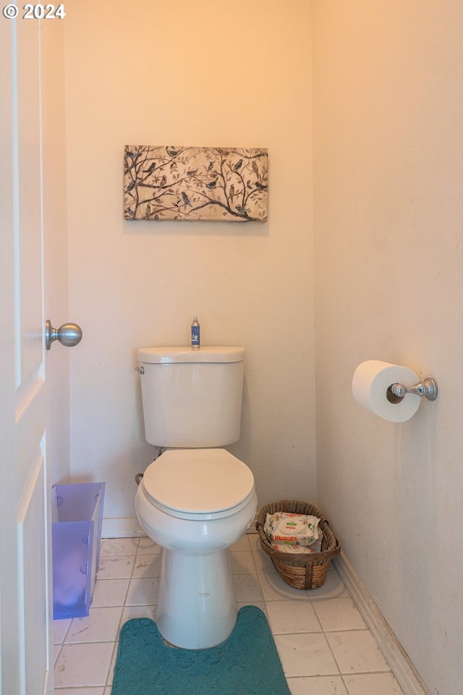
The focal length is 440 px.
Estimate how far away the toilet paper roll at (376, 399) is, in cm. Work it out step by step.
Opposite edges: (353, 397), (420, 397)
Physical size ≈ 15.3 cm
Size in the image = 420 - 353 = 67 px
Depth = focal length · physical size / size in the image = 440 · 15.3 / 67 = 100.5 cm
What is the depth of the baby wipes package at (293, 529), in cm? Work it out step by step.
Opposite edges: (264, 532), (321, 532)
Physical size ≈ 20.9 cm
Size in the image = 321 - 264 = 57 px
Depth = focal length · physical size / size in the image = 440 · 20.9 / 57 = 161.3 cm
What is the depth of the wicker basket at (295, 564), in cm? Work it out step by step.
Opposite edges: (269, 503), (321, 586)
Physical size ≈ 33.1 cm
Size in the image = √((321 - 269)² + (586 - 503)²) = 98 px
Depth = focal length · physical size / size in the image = 440 · 33.1 / 98 = 148.6 cm
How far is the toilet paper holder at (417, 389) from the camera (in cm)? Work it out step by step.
Opposite edges: (386, 392), (438, 388)
Physical size ≈ 11.3 cm
Size in the image = √((438 - 386)² + (392 - 388)²) = 52 px
Depth = focal length · physical size / size in the image = 440 · 11.3 / 52 = 95.6 cm
